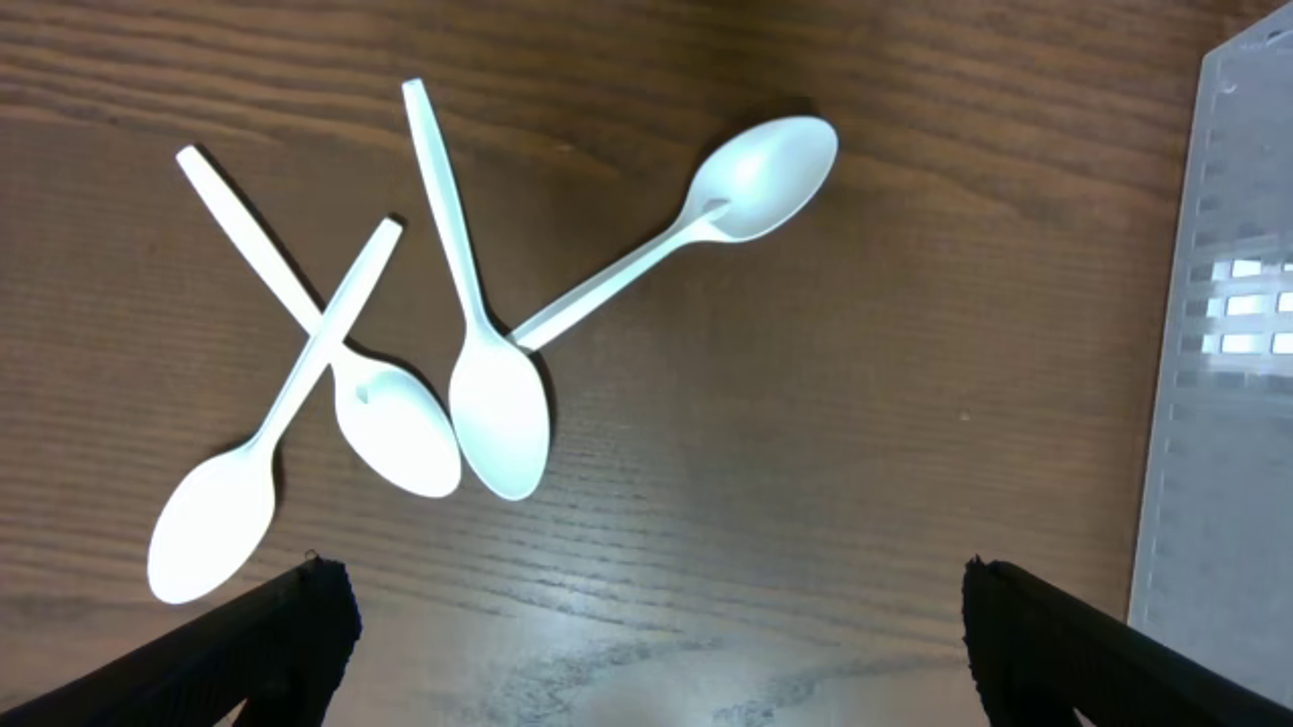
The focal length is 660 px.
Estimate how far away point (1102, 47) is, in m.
0.261
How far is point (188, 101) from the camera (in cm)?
25.6
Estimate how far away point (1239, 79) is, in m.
0.242
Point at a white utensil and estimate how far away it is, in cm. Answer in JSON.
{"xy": [213, 522], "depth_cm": 25.4}
